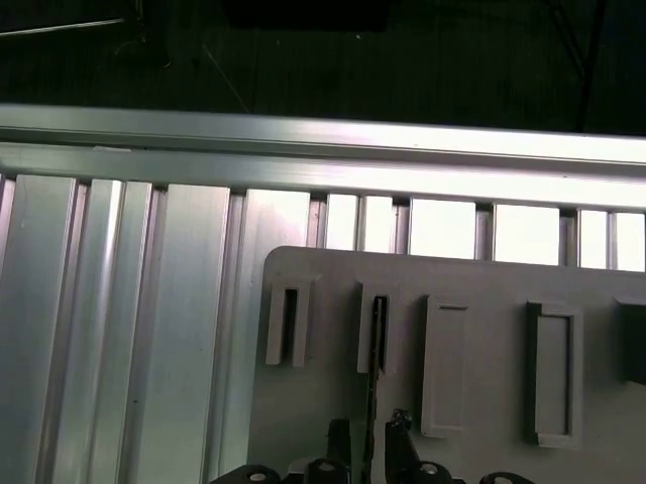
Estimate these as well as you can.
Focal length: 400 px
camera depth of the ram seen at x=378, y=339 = 16.1 cm
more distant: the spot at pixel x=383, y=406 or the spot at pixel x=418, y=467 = the spot at pixel x=383, y=406
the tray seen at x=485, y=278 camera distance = 18.1 cm
